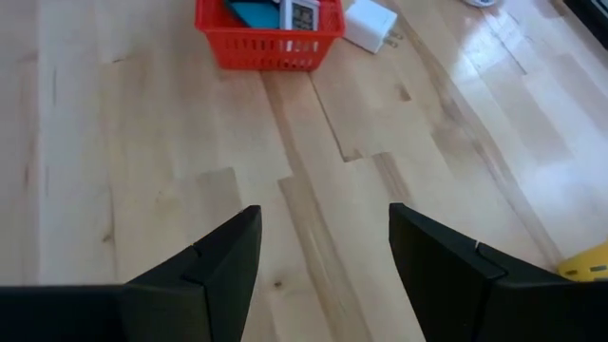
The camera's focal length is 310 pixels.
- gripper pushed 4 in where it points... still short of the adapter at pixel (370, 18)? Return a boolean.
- True
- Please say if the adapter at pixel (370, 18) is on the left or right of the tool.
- Right
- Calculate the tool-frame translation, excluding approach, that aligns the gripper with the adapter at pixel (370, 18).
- Right: 2.1 in, up: 3.4 in
